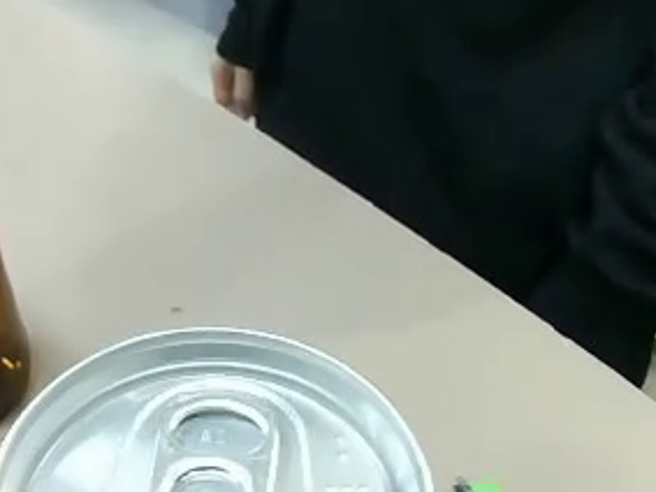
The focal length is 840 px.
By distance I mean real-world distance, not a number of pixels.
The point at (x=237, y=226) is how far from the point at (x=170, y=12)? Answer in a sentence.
They're about 238.6 cm apart.

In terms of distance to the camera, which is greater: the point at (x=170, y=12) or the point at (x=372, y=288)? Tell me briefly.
Farther: the point at (x=170, y=12)

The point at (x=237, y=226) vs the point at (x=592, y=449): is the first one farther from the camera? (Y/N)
Y

